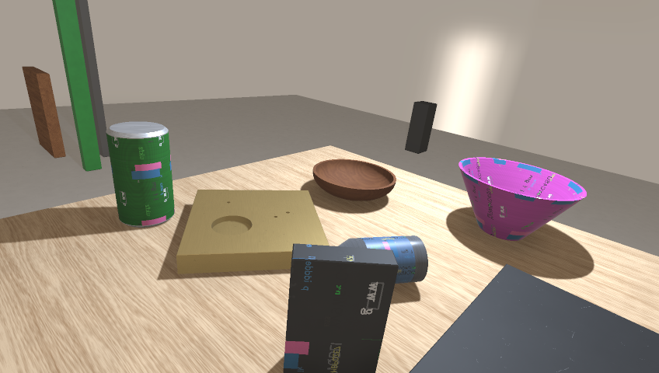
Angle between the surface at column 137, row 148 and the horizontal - 90°
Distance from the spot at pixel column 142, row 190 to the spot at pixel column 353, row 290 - 30.6 centimeters
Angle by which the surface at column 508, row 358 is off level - 0°
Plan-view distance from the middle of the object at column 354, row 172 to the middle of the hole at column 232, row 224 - 24.5 centimeters
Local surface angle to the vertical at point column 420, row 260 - 30°
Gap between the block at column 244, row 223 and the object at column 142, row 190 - 2.6 centimeters
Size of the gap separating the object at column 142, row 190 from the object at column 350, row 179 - 21.3 centimeters
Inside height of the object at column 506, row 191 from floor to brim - 8.5 centimeters
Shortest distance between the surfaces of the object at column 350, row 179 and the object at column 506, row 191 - 10.1 centimeters
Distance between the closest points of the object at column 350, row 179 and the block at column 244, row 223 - 2.5 centimeters
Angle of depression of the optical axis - 23°
